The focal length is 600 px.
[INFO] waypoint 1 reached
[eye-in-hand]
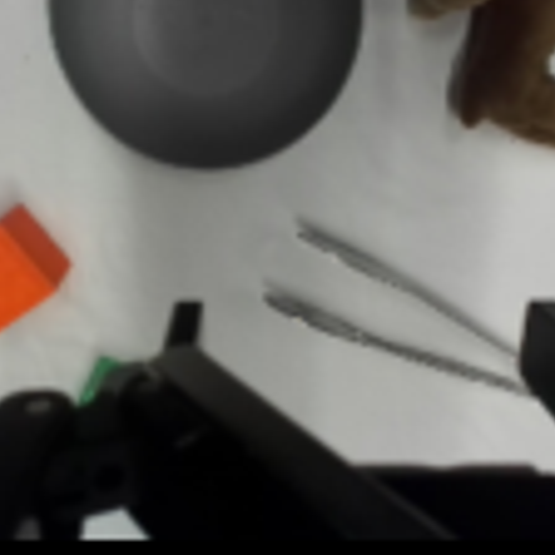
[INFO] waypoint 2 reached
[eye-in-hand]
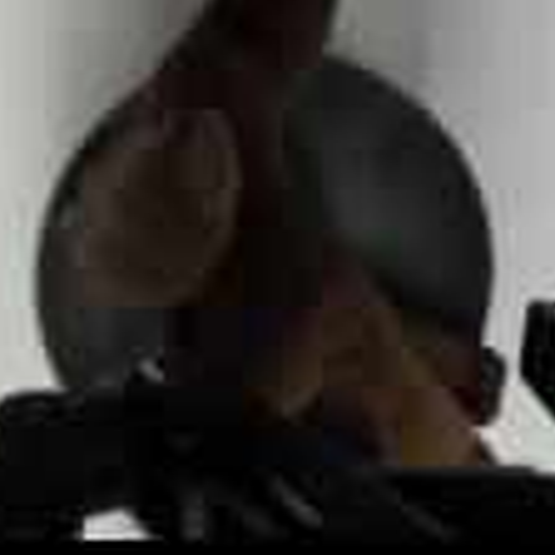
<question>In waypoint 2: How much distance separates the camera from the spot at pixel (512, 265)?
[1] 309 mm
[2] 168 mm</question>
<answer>[1] 309 mm</answer>
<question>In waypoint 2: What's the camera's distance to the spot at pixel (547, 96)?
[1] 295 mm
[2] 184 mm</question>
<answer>[1] 295 mm</answer>
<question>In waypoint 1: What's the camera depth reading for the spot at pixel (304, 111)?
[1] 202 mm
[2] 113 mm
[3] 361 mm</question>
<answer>[3] 361 mm</answer>
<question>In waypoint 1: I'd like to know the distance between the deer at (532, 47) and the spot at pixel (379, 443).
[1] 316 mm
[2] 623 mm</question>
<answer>[1] 316 mm</answer>
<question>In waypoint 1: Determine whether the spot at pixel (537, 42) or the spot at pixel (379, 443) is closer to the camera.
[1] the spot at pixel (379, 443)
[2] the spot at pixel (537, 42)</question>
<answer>[2] the spot at pixel (537, 42)</answer>
